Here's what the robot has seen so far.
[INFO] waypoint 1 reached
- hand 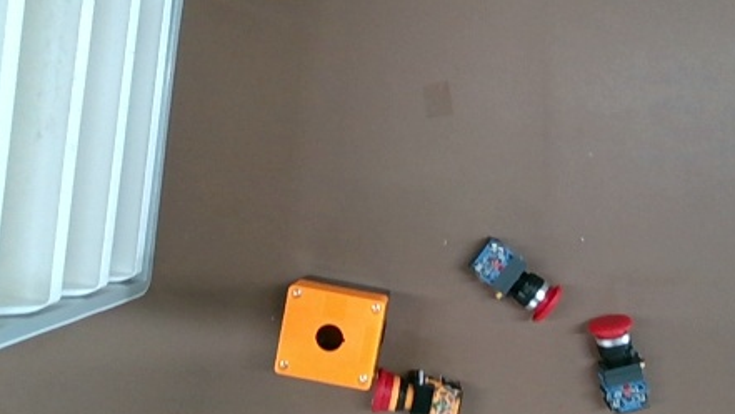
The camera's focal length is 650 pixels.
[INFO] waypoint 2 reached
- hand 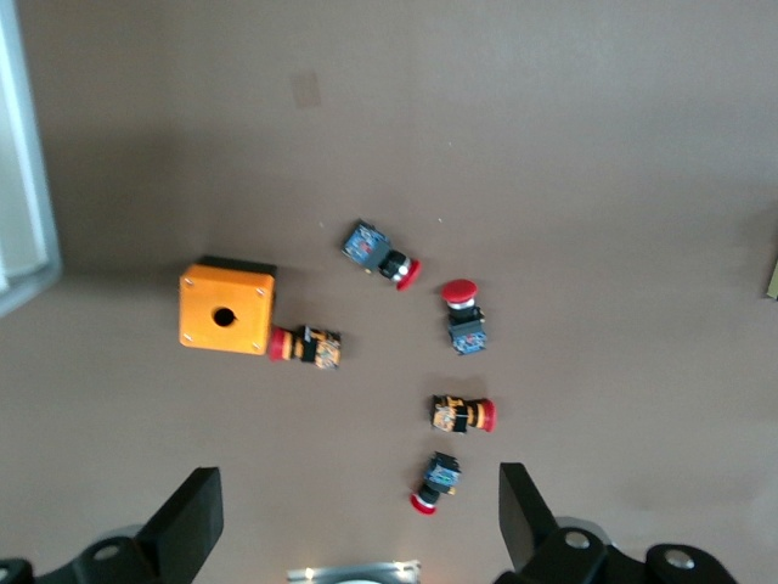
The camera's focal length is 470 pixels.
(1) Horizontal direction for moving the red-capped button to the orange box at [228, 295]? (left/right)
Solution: left
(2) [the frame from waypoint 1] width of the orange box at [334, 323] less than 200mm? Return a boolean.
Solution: true
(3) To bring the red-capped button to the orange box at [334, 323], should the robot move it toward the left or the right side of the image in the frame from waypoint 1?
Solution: left
